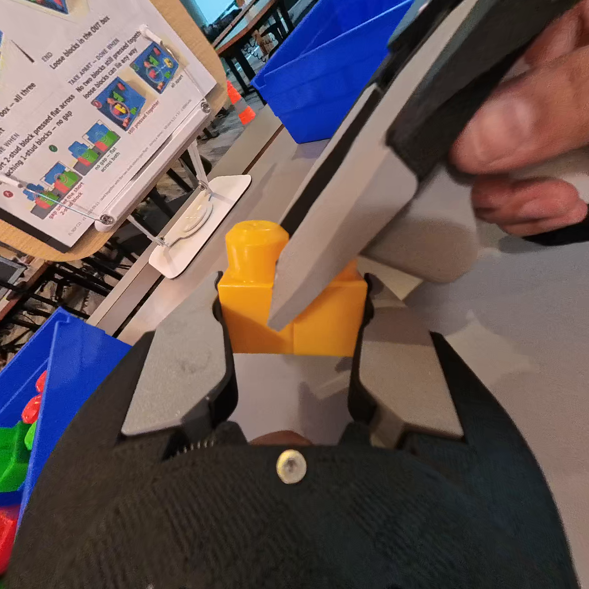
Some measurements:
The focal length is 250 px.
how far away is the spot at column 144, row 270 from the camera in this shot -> Roughly 48.4 centimetres
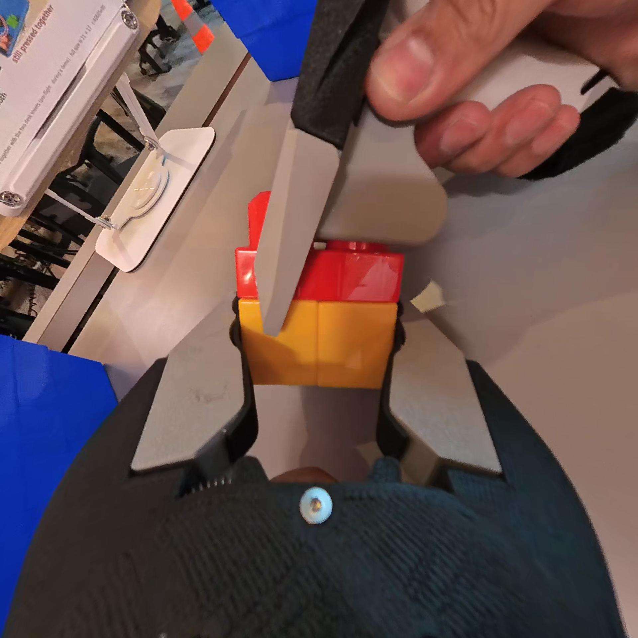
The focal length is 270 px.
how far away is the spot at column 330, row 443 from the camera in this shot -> Roughly 16.0 centimetres
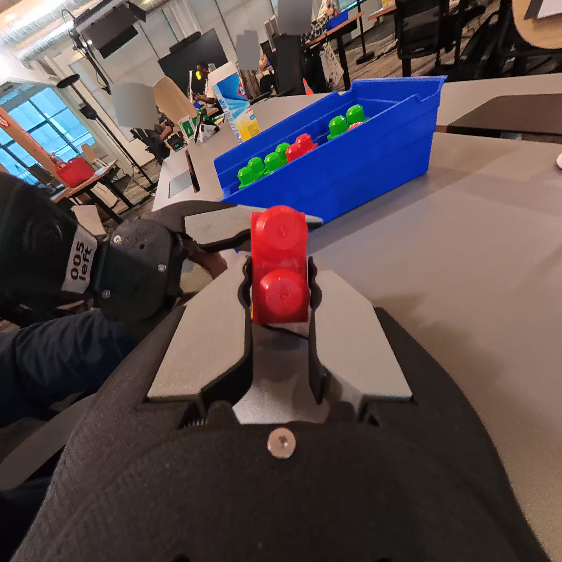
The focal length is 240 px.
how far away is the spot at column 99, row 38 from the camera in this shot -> Roughly 110.0 centimetres
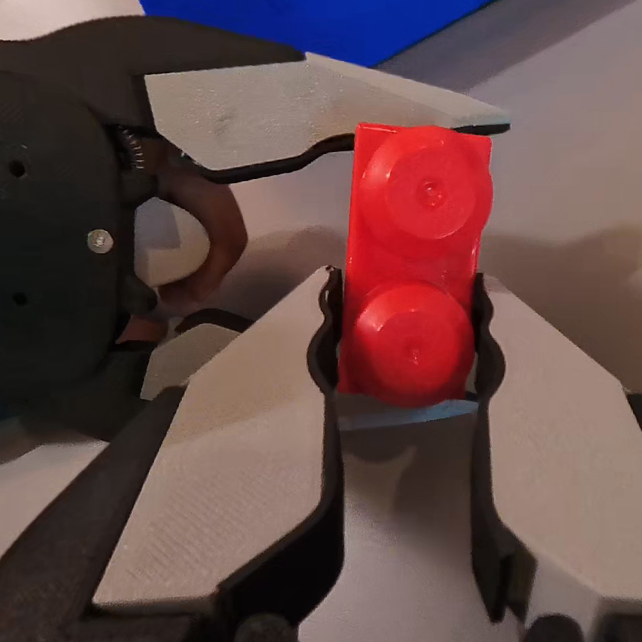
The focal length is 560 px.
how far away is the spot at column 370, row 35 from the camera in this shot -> Roughly 27.6 centimetres
